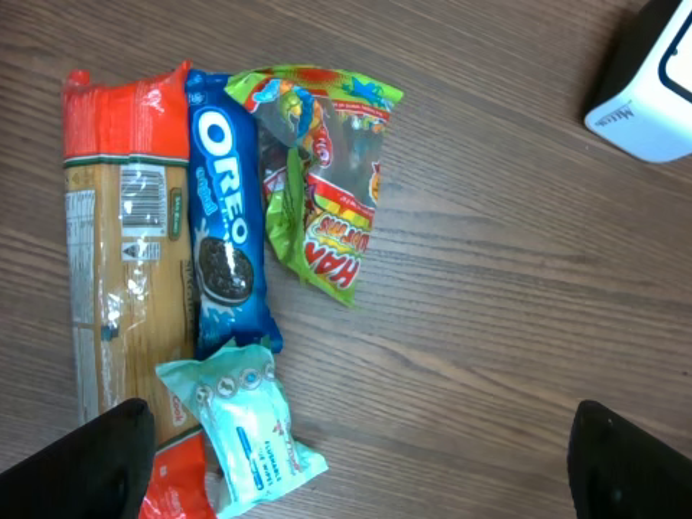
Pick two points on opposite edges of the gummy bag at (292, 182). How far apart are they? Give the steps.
True size ≈ 12.7 cm
Opposite edges: (276, 255), (319, 68)
Size in the image = √((319 - 276)² + (255 - 68)²) = 192 px
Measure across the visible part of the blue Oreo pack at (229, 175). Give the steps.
True size ≈ 18.0 cm
Opposite edges: (224, 75), (239, 344)
Size in the image = √((239 - 224)² + (344 - 75)²) = 269 px
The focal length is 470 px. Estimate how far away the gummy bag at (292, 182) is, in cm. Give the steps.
Depth = focal length · true size / size in the image = 470 · 12.7 / 192 = 31.1 cm
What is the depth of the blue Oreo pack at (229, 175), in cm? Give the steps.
Depth = focal length · true size / size in the image = 470 · 18.0 / 269 = 31.4 cm
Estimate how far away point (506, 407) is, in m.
0.392
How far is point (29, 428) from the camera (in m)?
0.314
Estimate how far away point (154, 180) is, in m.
0.287
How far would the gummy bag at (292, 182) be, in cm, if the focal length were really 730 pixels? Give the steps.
Depth = focal length · true size / size in the image = 730 · 12.7 / 192 = 48.3 cm
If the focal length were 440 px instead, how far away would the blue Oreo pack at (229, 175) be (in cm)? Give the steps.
Depth = focal length · true size / size in the image = 440 · 18.0 / 269 = 29.4 cm
